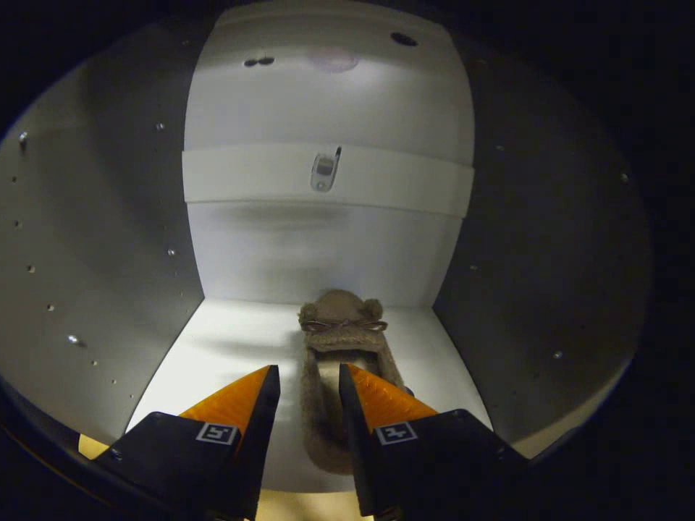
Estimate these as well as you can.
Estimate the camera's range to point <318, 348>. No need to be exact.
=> 18 cm
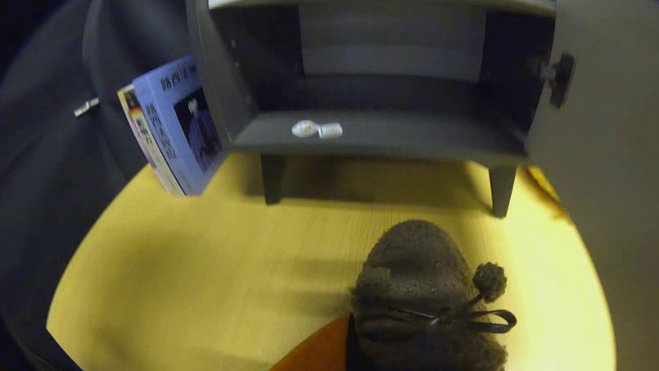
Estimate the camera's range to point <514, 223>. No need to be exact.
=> 27 cm
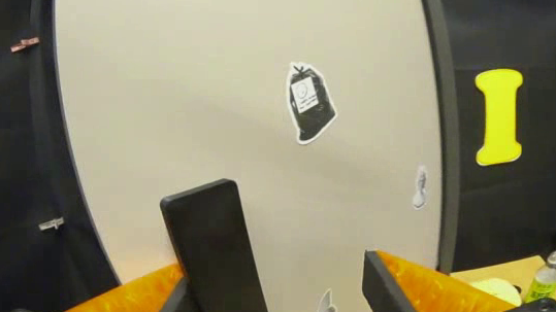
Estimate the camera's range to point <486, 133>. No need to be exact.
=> 79 cm
